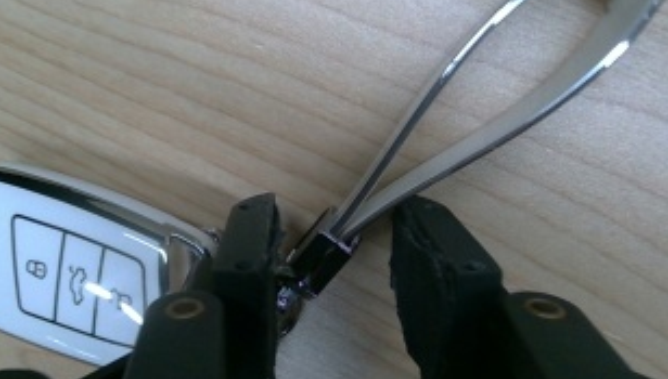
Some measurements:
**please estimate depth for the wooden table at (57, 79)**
11.2 centimeters

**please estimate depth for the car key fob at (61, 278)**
9.9 centimeters

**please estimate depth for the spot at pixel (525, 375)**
6.2 centimeters

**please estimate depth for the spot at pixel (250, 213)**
8.6 centimeters

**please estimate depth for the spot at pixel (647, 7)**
9.9 centimeters

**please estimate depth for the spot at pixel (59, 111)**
11.3 centimeters

